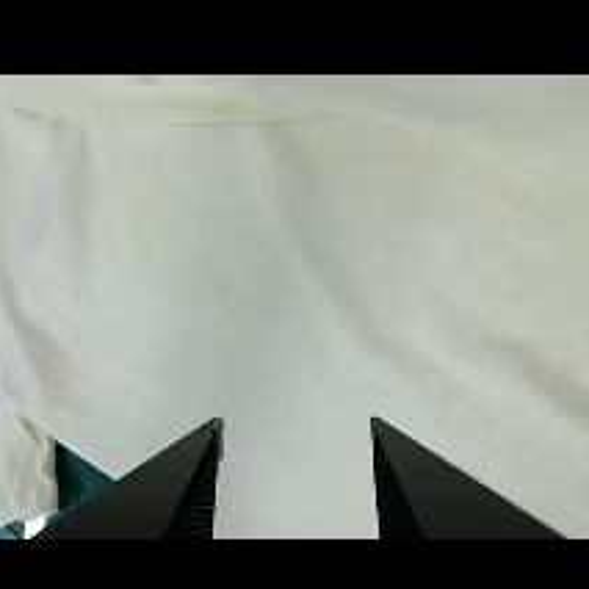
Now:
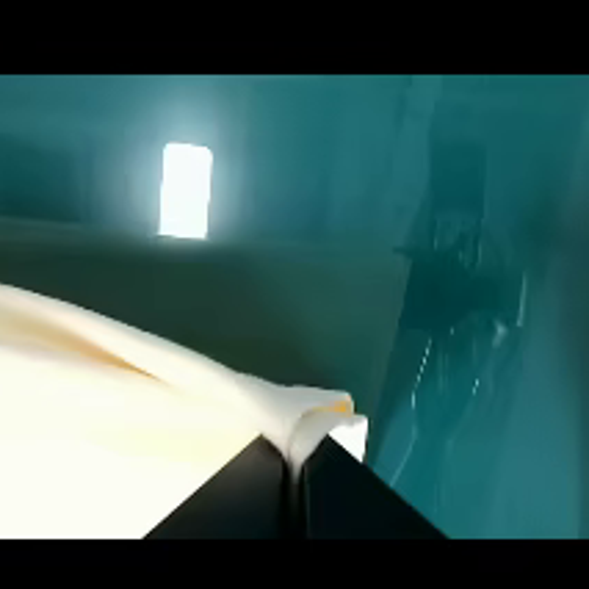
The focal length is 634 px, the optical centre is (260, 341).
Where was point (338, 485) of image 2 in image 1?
on the gripper
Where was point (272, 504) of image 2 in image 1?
on the gripper
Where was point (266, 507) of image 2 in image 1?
on the gripper
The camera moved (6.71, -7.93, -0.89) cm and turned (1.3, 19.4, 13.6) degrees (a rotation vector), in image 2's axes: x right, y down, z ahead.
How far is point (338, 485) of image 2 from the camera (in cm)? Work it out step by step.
In image 1: it moves with the camera, so can't triangulate
Estimated depth: about 12.5 cm
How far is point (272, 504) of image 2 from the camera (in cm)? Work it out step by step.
In image 1: it moves with the camera, so can't triangulate
Estimated depth: about 11.6 cm
